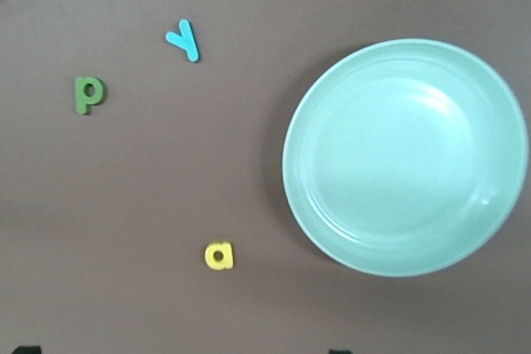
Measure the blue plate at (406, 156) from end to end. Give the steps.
Real span ≈ 19.7 cm
Endpoints: (283, 157), (526, 157)
Apparent span = 526 − 283 = 243 px
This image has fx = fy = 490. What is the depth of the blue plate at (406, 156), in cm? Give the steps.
Distance from the camera = focal length × real span / apparent span = 490 × 19.7 / 243 = 39.7 cm
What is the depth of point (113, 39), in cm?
42.1
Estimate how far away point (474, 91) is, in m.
0.40
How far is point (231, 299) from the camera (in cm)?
46.3
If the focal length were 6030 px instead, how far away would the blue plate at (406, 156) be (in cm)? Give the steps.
Distance from the camera = focal length × real span / apparent span = 6030 × 19.7 / 243 = 488.9 cm
